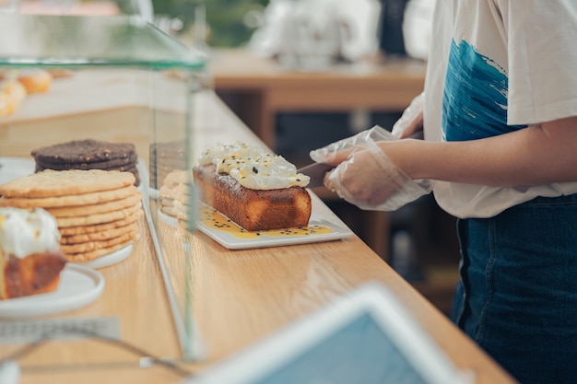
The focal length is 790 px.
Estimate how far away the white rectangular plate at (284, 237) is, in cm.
125.5
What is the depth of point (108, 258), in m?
1.114
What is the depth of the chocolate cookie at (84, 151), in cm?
129.1
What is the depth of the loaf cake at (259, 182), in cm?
133.1
